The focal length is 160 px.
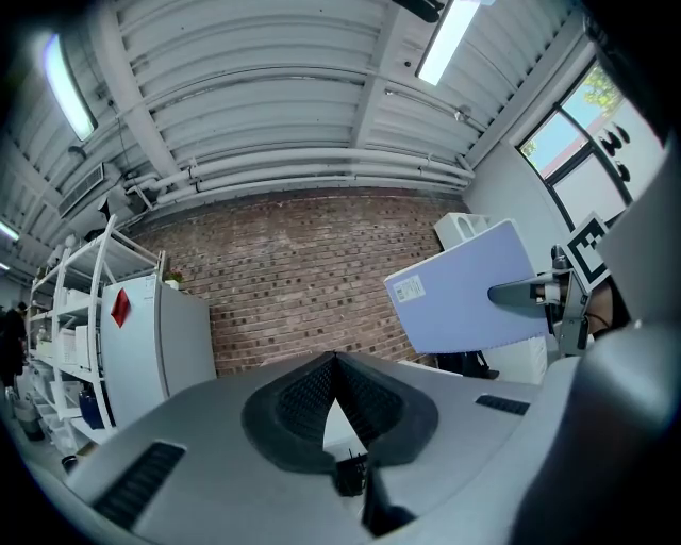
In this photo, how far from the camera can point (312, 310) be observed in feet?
3.90

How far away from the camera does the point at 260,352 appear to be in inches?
39.94

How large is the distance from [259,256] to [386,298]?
1133 mm

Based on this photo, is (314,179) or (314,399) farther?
(314,179)

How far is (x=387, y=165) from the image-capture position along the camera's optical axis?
151.5 cm

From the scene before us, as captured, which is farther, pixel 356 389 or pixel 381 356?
pixel 381 356

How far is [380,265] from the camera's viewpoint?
56.17 inches

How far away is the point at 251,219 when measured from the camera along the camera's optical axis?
134.2 centimetres

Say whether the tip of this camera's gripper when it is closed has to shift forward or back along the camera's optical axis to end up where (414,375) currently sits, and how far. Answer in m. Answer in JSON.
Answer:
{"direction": "back", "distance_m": 0.040}

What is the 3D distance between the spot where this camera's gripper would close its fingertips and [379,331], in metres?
1.24

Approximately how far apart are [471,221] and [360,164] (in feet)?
4.99

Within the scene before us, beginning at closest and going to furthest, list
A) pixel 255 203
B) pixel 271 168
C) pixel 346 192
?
pixel 271 168
pixel 255 203
pixel 346 192

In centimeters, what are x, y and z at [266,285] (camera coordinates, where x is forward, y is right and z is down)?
(118.3, -56.4, 11.0)

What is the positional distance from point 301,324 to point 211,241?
109.2cm

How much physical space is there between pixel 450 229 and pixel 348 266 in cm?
116.0

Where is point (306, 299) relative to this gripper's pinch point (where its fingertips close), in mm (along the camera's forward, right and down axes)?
(1098, -255, 162)

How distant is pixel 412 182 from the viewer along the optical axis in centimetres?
175.5

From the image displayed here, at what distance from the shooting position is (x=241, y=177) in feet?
3.80

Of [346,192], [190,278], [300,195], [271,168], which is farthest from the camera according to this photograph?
[346,192]

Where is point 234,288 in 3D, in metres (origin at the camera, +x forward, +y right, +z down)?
(1.123, -0.816, 0.135)

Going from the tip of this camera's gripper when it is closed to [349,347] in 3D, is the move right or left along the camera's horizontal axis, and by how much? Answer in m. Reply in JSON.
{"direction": "right", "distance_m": 0.071}

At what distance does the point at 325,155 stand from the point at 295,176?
0.35 meters

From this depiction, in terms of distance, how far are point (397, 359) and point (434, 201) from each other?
205.0 centimetres

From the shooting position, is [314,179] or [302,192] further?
[302,192]

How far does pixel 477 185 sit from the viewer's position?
1.87 m

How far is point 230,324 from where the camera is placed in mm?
1034

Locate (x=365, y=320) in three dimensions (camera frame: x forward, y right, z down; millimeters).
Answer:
(1236, 209, 392)
